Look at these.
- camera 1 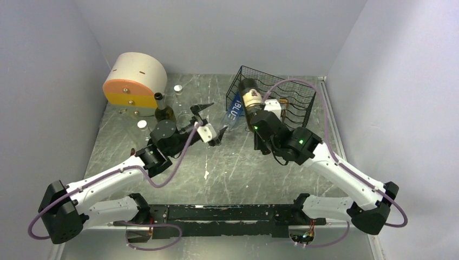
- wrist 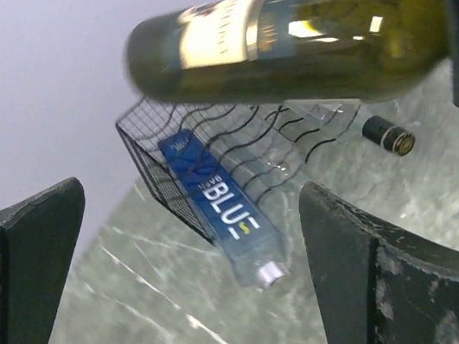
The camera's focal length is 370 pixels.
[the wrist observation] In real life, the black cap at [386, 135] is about 2 in long.
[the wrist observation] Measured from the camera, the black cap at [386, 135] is 16 in away.
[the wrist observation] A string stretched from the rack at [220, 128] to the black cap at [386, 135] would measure 12 in.
